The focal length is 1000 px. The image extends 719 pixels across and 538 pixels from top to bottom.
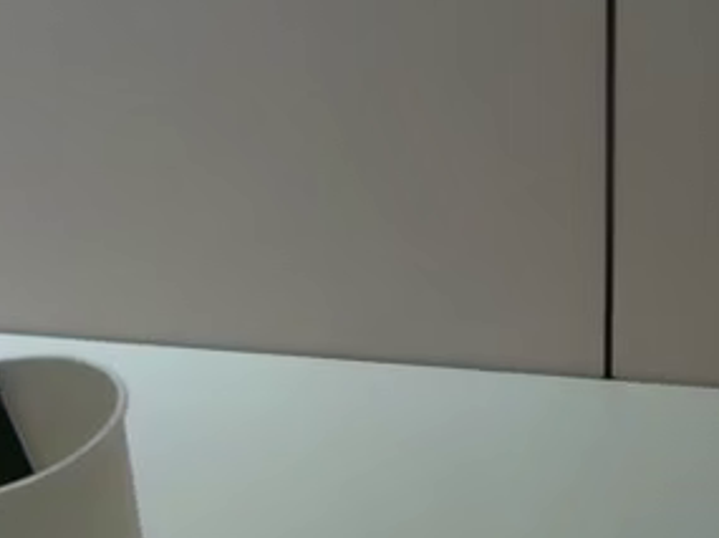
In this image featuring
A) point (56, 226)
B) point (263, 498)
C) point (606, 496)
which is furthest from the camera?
point (56, 226)

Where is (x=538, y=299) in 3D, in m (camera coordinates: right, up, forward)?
(0.096, -0.016, 0.523)

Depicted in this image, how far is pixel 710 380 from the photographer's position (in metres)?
0.51

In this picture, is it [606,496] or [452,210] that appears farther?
[452,210]

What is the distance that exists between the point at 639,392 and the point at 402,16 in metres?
0.23

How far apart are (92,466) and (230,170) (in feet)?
0.84

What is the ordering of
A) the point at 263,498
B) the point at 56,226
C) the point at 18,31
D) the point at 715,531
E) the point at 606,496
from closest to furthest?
the point at 715,531 → the point at 606,496 → the point at 263,498 → the point at 18,31 → the point at 56,226

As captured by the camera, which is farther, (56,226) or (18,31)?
(56,226)

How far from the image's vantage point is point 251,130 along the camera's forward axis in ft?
1.76

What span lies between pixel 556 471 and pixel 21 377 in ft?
0.79

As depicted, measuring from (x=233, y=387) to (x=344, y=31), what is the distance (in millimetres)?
206

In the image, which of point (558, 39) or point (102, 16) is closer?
point (558, 39)

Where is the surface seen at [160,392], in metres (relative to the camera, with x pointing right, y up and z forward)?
(-0.111, -0.071, 0.575)

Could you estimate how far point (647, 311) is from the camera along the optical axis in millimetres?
505

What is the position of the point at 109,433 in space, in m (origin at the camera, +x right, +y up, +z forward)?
(-0.080, -0.054, 0.329)

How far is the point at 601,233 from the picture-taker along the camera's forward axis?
49.4cm

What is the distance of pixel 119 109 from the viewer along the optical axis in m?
0.56

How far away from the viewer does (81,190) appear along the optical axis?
59.2cm

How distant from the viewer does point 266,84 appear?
522 millimetres

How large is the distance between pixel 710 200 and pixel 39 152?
36.9 cm

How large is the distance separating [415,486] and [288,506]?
0.197 feet

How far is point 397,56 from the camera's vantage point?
490 mm

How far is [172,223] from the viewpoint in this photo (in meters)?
0.58
